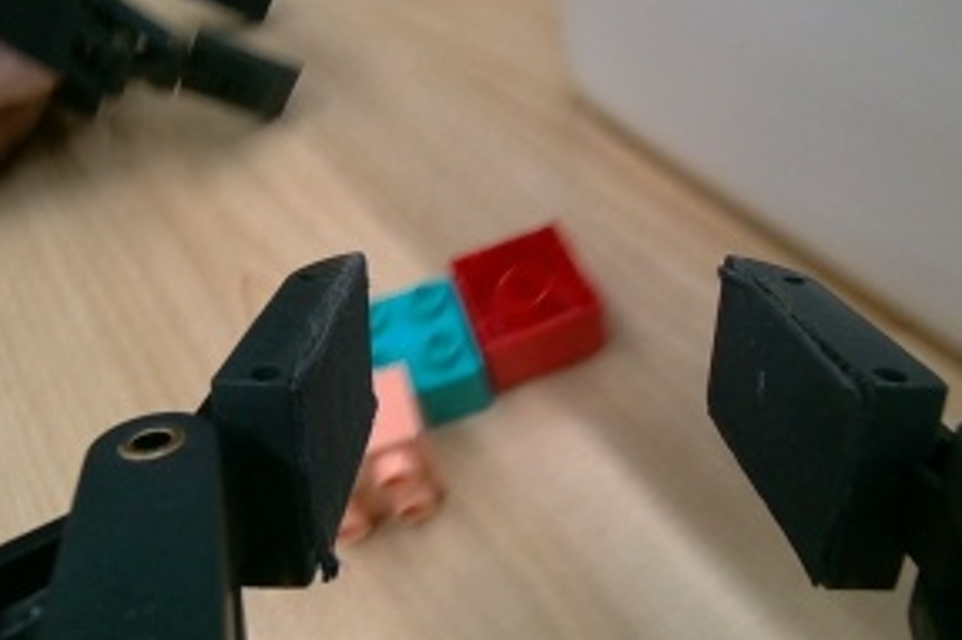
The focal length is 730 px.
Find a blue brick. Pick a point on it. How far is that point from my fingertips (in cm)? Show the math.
Where the fingertips would meet: pixel (541, 330), depth ≈ 11.2 cm
Blue brick: pixel (424, 336), depth ≈ 18.0 cm
Forward = object depth − fingertip depth = 18.0 − 11.2 = 6.8 cm
Right of the fingertips ≈ -2.4 cm
Down from the fingertips ≈ 0.5 cm
Total distance = √(forward² + right² + down²) = √(6.8² + (-2.4)² + 0.5²) = 7.2 cm
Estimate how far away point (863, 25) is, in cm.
14.1
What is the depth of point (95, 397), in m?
0.21
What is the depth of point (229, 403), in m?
0.07
